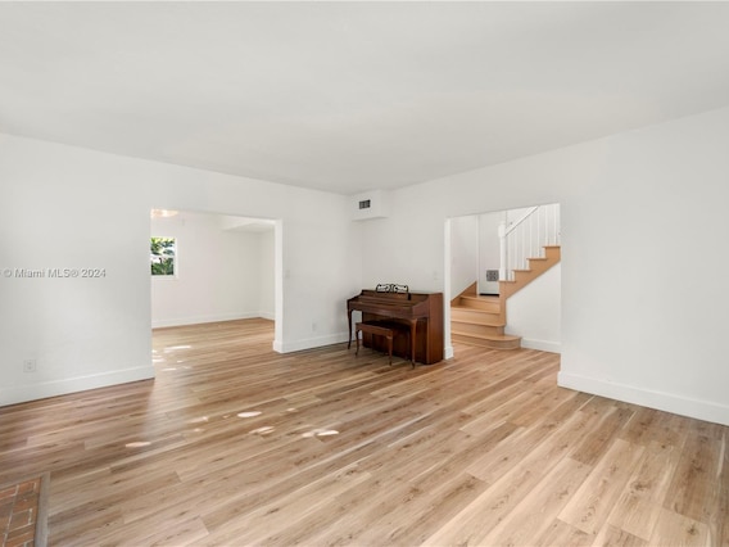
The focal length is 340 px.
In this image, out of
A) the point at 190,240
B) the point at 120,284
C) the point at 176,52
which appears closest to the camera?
the point at 176,52

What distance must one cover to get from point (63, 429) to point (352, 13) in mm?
3598

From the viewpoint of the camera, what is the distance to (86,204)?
3.51 metres

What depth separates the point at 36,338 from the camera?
3245 millimetres

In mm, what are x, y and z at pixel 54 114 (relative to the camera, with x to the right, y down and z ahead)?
(-2520, -1287, 2694)

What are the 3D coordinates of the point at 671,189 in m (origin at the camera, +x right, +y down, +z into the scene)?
(2.68, -0.74, 3.12)

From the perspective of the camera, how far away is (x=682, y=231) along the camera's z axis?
10.1 ft

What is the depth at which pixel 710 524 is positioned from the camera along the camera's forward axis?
5.88ft

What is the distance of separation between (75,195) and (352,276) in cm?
389

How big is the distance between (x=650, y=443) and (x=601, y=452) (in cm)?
45

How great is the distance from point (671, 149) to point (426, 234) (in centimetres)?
269

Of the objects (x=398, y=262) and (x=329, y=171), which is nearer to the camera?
(x=329, y=171)

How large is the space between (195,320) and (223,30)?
727 cm

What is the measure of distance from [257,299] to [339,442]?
6864 mm

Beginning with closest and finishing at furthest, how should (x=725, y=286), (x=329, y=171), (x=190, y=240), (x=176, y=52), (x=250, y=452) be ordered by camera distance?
(x=176, y=52)
(x=250, y=452)
(x=725, y=286)
(x=329, y=171)
(x=190, y=240)

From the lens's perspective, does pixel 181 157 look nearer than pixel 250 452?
No

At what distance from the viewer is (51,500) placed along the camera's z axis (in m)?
1.85

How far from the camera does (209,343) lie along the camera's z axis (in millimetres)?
5822

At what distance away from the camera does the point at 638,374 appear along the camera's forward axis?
3.32 metres

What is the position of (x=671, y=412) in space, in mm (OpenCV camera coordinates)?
(2684, 1219, 3118)

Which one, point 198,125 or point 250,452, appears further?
point 198,125

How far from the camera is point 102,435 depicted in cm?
258

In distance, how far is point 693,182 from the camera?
9.89 ft
